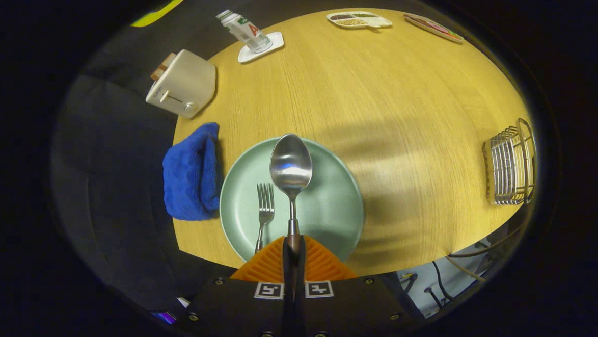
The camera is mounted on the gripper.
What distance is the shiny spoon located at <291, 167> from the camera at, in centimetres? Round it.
14 centimetres
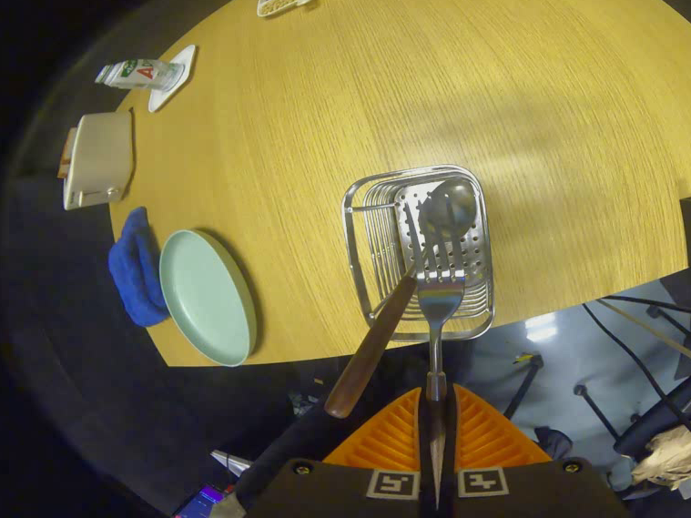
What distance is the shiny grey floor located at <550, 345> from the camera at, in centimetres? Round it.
81 centimetres
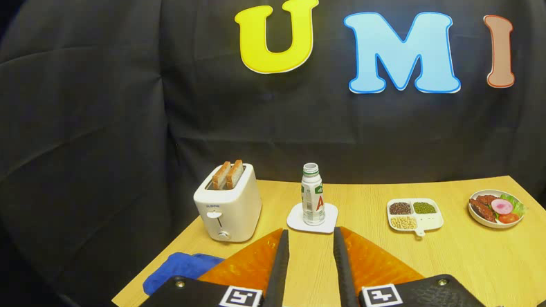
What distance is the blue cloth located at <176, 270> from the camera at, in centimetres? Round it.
35 centimetres
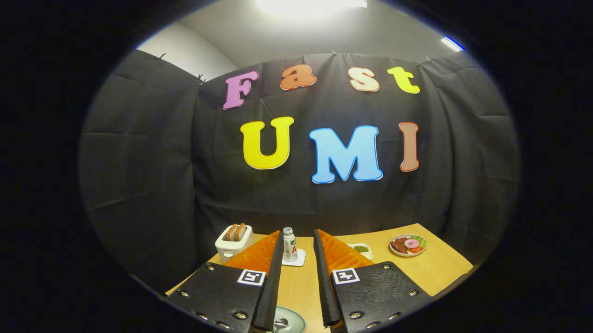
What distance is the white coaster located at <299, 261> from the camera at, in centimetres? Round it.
52 centimetres
